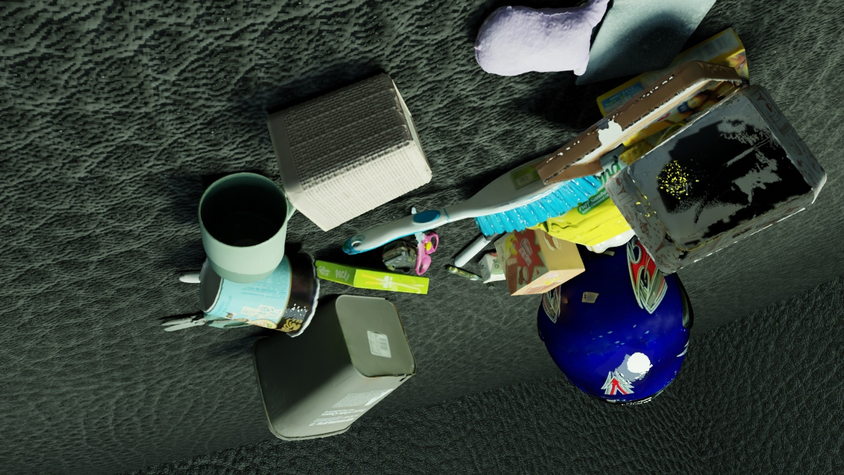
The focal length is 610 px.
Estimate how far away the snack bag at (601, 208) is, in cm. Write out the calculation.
Edge pixels: (548, 234), (686, 121)
Actual size across the line of sight ≈ 24.0 cm
Size in the image = √((686 - 548)² + (234 - 121)²) = 178 px
Depth = focal length · actual size / size in the image = 610 · 24.0 / 178 = 82.2 cm
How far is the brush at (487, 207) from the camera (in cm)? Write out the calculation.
Edge pixels: (343, 249), (599, 182)
Actual size across the line of sight ≈ 32.5 cm
Size in the image = √((599 - 343)² + (249 - 182)²) = 265 px
Depth = focal length · actual size / size in the image = 610 · 32.5 / 265 = 74.8 cm
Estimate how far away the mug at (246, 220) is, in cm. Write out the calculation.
Edge pixels: (246, 172), (246, 282)
Actual size across the line of sight ≈ 11.4 cm
Size in the image = 282 - 172 = 110 px
Depth = focal length · actual size / size in the image = 610 · 11.4 / 110 = 63.2 cm
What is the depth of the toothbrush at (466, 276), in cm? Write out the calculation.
Edge pixels: (444, 266), (494, 285)
Actual size across the line of sight ≈ 9.5 cm
Size in the image = √((494 - 444)² + (285 - 266)²) = 53 px
Depth = focal length · actual size / size in the image = 610 · 9.5 / 53 = 109.3 cm
